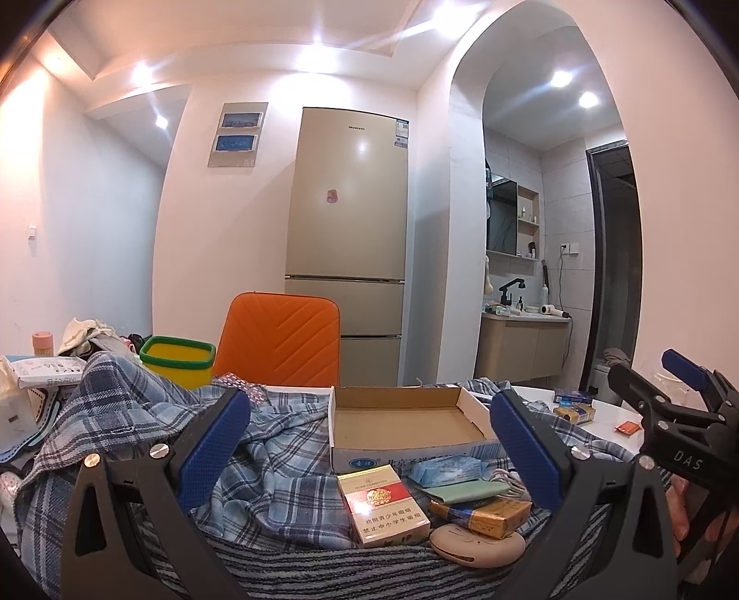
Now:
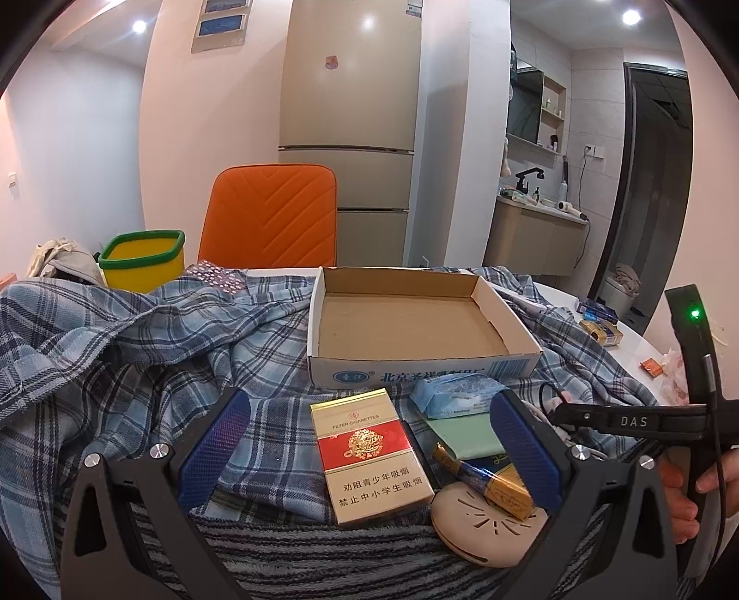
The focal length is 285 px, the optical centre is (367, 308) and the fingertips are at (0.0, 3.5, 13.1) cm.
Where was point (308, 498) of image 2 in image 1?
[338, 536]
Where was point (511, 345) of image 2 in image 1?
[489, 436]
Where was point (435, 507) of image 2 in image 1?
[432, 536]
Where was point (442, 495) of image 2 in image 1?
[437, 530]
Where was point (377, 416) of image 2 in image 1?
[386, 480]
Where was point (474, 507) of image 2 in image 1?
[461, 535]
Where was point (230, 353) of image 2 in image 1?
[265, 446]
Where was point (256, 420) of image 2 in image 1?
[291, 491]
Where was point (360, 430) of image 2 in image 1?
[374, 489]
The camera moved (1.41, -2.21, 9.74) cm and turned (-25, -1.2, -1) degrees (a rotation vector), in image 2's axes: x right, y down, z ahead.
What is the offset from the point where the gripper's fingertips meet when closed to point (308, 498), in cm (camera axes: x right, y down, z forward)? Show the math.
In image 1: (338, 536)
Lens distortion: too large to triangulate
Estimated depth ≈ 14.5 cm
Right of the camera ≈ -3.7 cm
Down from the camera ≈ 11.8 cm
Offset = (right, down, depth) − fingertips = (-3.7, 11.8, 14.5) − (0.0, 3.5, 13.1) = (-3.7, 8.3, 1.4) cm
Would closing now pinch that exact spot? no
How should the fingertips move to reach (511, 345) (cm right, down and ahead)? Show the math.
In image 1: (489, 436)
Lens distortion: too large to triangulate
Estimated depth ≈ 32.0 cm
Right of the camera ≈ 17.8 cm
Down from the camera ≈ 4.7 cm
Offset = (right, down, depth) − fingertips = (17.8, 4.7, 32.0) − (0.0, 3.5, 13.1) = (17.8, 1.2, 18.9) cm
Would closing now pinch that exact spot? no
